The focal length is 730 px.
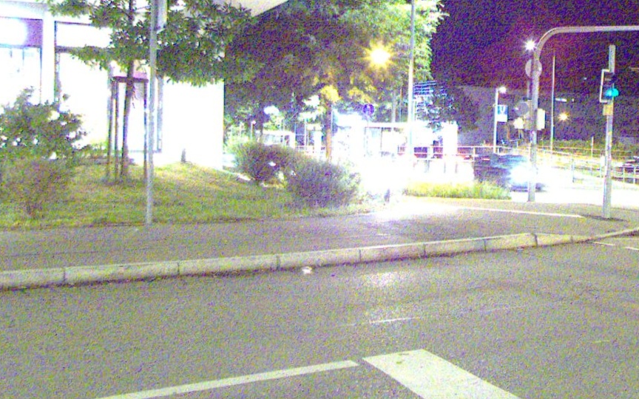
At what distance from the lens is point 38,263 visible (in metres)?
7.12

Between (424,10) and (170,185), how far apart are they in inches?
918

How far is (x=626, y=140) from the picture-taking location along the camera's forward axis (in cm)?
6917

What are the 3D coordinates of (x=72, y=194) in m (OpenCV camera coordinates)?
(-3.99, -0.09, 12.19)

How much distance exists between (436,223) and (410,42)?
24.0m

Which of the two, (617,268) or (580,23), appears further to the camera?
(580,23)

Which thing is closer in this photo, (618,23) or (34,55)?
(34,55)

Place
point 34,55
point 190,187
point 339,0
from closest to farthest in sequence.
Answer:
1. point 190,187
2. point 34,55
3. point 339,0

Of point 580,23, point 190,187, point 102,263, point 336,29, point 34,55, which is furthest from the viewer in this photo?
point 336,29

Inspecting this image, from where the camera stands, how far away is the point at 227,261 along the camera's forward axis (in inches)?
312

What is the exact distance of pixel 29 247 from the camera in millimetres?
7776

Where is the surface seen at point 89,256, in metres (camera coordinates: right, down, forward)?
(-2.26, 0.54, 7.49)

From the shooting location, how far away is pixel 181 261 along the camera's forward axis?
7593 mm

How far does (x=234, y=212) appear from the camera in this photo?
34.7 feet

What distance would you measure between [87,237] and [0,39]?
13346mm

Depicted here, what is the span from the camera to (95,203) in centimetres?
1119

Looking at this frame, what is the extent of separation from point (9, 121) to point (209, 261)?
17.4ft

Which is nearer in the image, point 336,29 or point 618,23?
point 618,23

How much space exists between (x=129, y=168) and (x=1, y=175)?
6.24 metres

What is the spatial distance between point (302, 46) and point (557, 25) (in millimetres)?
13555

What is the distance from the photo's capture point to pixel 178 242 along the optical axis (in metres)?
8.35

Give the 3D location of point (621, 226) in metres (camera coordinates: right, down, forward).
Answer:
(5.35, 0.47, 12.61)

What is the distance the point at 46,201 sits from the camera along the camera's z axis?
1120 centimetres
